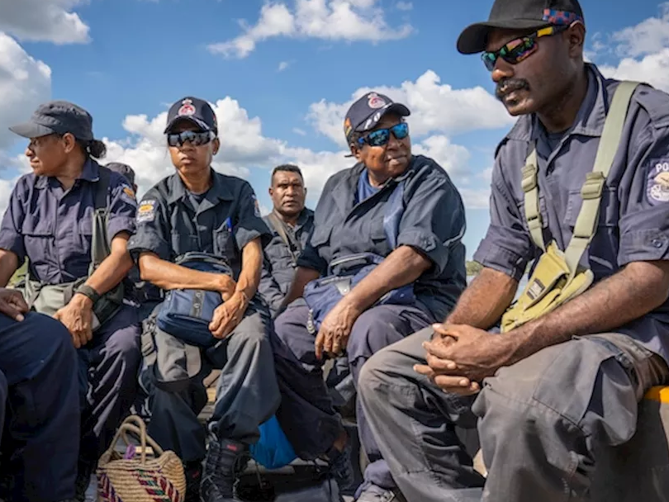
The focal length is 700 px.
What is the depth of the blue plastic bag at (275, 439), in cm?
357.8
